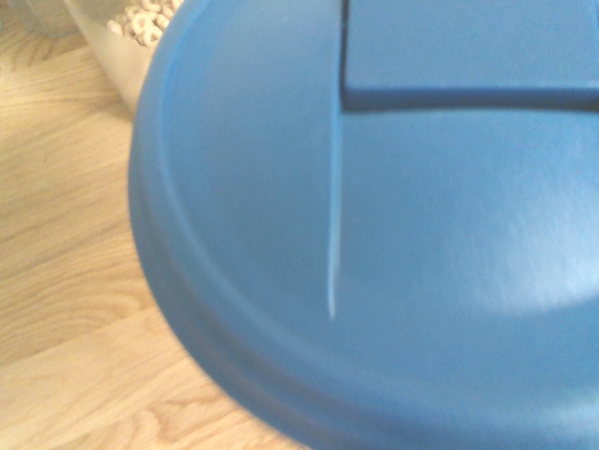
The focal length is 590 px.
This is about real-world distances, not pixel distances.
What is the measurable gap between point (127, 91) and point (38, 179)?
7.6cm

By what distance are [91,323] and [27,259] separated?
0.057 metres

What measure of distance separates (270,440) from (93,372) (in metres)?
0.099

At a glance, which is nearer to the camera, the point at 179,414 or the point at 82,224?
the point at 179,414

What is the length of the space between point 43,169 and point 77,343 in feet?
0.378

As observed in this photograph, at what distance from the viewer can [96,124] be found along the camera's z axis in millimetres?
378

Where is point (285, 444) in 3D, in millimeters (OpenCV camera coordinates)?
(-7, 106, 288)

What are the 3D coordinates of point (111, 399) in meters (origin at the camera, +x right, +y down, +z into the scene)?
(-0.095, 0.089, 0.304)

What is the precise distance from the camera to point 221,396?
300 mm

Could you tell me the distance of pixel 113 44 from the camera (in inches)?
13.20

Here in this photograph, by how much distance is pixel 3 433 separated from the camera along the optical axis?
0.300 m

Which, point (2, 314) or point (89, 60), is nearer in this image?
point (2, 314)

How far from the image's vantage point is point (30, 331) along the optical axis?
322 mm

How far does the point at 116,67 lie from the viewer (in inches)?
13.76

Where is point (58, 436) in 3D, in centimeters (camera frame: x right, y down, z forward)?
(-12.0, 10.5, 29.7)

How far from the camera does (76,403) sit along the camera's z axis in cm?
30.4

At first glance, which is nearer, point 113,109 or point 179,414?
point 179,414

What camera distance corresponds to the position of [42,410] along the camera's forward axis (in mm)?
304

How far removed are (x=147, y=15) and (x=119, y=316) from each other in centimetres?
16.2

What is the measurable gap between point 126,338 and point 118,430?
1.82 inches

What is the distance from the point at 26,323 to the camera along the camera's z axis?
0.324 meters

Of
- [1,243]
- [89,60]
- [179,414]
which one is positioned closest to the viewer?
[179,414]

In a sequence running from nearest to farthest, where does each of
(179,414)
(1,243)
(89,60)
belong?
(179,414) → (1,243) → (89,60)
